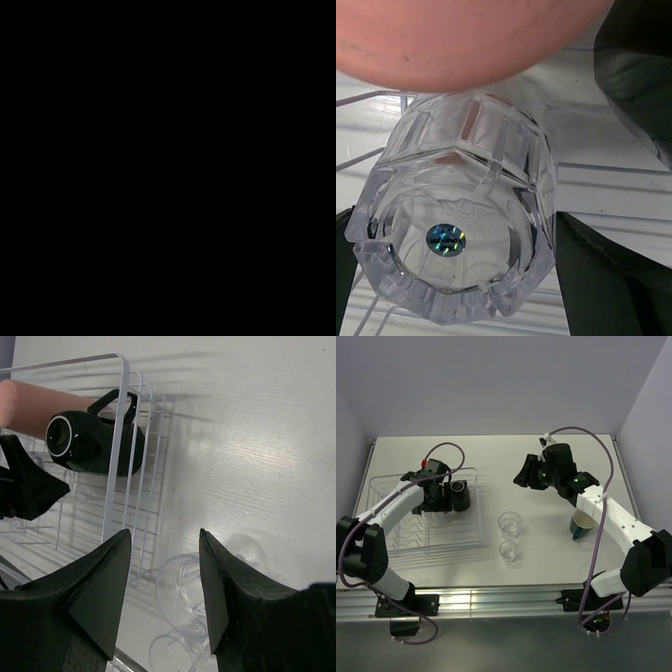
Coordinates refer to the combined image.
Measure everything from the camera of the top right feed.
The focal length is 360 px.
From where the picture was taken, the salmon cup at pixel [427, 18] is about 4.6 cm away.
